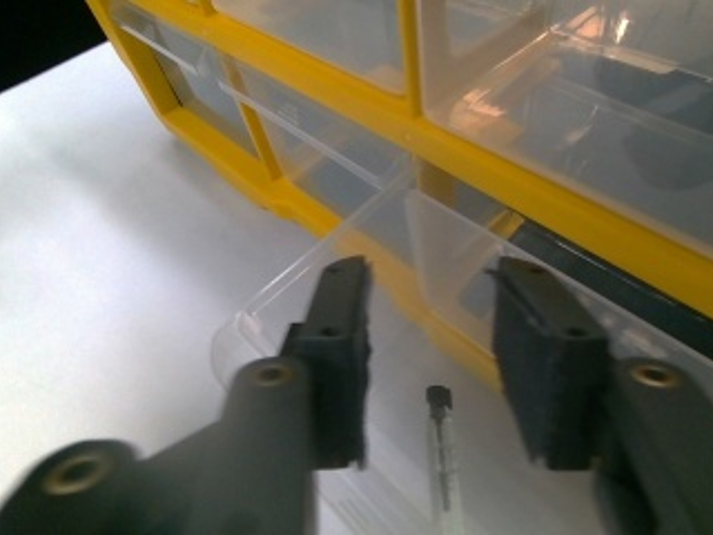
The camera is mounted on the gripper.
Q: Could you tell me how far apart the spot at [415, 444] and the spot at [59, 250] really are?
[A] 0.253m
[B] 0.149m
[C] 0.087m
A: A
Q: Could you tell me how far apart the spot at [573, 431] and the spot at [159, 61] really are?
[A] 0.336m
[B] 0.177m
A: A
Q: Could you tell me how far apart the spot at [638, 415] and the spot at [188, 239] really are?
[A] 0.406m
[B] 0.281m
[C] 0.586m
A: B
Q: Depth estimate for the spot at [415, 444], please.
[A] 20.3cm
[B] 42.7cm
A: A
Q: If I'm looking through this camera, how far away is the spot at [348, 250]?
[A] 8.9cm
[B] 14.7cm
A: B
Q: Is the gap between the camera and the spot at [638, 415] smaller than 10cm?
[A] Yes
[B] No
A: A
